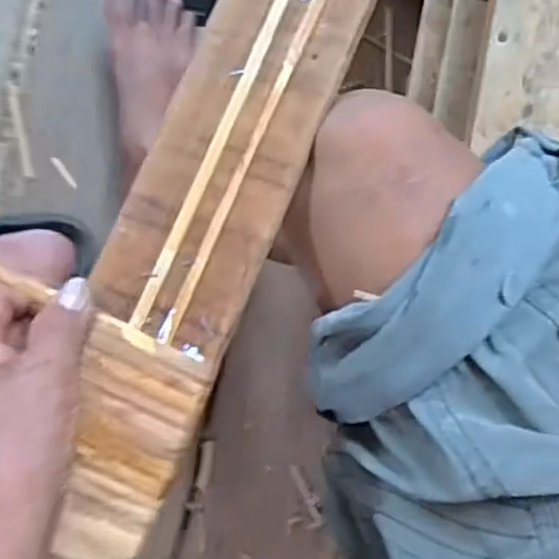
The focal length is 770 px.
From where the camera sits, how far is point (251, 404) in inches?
30.75

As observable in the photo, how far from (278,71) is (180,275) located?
11.2 centimetres

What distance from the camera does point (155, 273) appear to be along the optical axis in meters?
0.380

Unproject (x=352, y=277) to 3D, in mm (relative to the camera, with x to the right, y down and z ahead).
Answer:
(34, -1, 359)

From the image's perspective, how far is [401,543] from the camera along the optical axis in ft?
1.288

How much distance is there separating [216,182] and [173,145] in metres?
0.030

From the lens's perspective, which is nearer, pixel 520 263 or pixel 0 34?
pixel 520 263

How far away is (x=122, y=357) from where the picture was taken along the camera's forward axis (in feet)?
1.230

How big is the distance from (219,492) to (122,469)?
0.443 metres

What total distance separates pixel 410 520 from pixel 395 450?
3.6cm

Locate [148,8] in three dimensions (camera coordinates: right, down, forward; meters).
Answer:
(-0.125, -0.259, 0.725)

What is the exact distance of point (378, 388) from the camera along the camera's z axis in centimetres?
35.7

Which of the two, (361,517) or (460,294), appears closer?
(460,294)

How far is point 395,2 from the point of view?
2.507 ft

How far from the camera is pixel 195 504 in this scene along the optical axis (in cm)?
80.1

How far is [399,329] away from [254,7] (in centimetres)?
17.8

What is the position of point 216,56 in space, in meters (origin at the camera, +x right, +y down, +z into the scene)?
(-0.032, -0.113, 0.384)

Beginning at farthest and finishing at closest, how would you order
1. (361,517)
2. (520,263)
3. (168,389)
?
(361,517) → (168,389) → (520,263)

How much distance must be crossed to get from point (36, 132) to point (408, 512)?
58.4cm

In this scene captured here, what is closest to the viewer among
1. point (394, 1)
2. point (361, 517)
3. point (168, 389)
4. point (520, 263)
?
point (520, 263)

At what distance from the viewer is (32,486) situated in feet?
1.056

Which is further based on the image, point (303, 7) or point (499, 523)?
point (303, 7)

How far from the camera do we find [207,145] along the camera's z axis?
383 millimetres
